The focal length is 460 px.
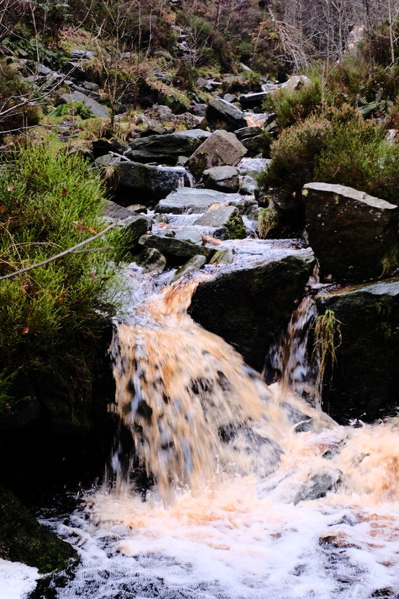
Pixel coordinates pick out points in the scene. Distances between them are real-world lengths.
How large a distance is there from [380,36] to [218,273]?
865 cm

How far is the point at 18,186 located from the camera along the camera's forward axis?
12.7ft

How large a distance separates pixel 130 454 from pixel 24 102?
296 cm

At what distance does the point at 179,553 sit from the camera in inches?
107

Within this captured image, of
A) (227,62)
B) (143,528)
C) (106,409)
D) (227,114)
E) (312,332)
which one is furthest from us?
(227,62)

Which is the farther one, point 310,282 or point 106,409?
point 310,282

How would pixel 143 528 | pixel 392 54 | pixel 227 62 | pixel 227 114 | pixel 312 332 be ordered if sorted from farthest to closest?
pixel 227 62 → pixel 227 114 → pixel 392 54 → pixel 312 332 → pixel 143 528

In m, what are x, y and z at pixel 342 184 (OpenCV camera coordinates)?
(1.64, -1.32, 5.22)

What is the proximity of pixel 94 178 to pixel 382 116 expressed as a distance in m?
6.44

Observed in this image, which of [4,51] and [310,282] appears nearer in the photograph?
[310,282]

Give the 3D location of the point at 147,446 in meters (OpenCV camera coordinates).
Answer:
(-0.40, 1.17, 3.75)

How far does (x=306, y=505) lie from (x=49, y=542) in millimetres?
1643

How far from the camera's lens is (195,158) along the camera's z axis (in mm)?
10253

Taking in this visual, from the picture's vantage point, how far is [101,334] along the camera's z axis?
372 cm

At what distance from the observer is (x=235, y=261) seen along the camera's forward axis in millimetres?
5601

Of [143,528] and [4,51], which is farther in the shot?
[4,51]

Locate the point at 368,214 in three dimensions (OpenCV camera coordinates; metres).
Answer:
(1.70, -0.85, 4.55)

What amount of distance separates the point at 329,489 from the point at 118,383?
5.94ft

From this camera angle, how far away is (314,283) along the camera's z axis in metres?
4.91

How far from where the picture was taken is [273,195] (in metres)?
6.67

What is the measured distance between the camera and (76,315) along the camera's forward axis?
334 centimetres

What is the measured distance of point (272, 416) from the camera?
4247mm

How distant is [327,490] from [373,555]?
29.2 inches
